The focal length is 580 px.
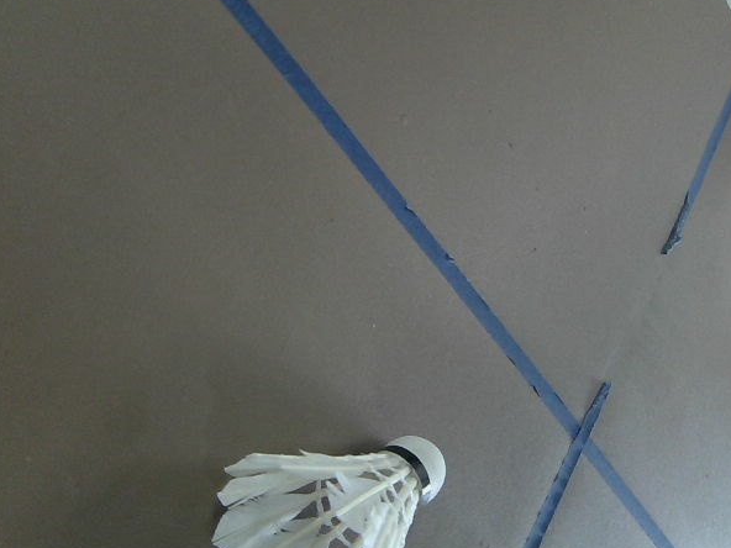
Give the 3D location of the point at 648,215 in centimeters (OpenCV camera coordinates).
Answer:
(18.9, -3.9, 38.9)

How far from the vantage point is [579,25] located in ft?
1.195

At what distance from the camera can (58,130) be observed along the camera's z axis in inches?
7.45

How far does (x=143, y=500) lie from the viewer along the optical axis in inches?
7.50

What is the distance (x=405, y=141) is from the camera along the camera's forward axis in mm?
273

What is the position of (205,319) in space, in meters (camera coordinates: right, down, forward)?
(-0.058, 0.016, 0.209)

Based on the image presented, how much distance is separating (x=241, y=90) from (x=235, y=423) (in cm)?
12.7

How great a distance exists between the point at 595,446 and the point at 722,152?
278mm

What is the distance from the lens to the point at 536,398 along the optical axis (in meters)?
0.307

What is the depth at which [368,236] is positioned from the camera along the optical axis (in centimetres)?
25.5

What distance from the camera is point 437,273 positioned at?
0.276 meters

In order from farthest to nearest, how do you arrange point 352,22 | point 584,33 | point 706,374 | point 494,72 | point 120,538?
point 706,374
point 584,33
point 494,72
point 352,22
point 120,538

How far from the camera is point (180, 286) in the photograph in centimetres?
20.6

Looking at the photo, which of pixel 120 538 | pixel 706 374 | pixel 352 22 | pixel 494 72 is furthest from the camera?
pixel 706 374

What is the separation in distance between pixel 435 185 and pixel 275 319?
10.6 centimetres

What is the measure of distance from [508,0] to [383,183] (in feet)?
0.481

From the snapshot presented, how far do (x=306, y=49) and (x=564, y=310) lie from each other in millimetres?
196

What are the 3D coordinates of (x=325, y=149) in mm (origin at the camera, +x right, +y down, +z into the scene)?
(-17, -52, 247)

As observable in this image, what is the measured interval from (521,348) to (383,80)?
5.96 inches

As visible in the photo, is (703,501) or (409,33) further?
(703,501)

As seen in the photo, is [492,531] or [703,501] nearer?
[492,531]

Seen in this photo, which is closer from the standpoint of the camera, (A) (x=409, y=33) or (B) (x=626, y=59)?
(A) (x=409, y=33)

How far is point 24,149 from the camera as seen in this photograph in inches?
7.19
